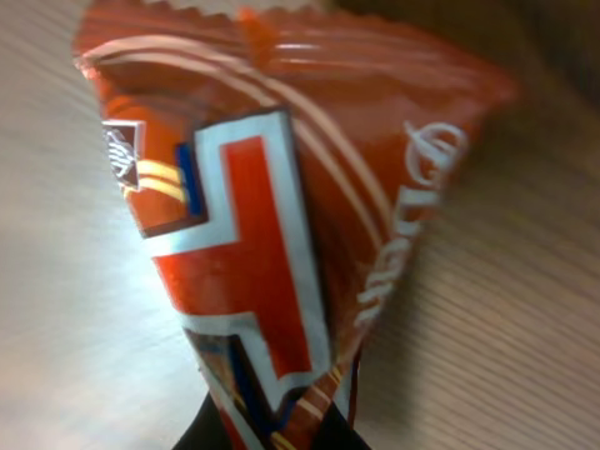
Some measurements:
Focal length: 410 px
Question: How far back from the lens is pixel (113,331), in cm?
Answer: Roughly 14.5 cm from the viewpoint.

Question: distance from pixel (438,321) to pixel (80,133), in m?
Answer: Somewhere around 0.122 m.

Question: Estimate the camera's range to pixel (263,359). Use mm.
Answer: It's roughly 67 mm from the lens.

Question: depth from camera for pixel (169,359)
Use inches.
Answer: Somewhere near 5.8 in.

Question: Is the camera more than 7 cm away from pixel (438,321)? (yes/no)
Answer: Yes

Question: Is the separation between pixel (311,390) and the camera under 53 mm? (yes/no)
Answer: No

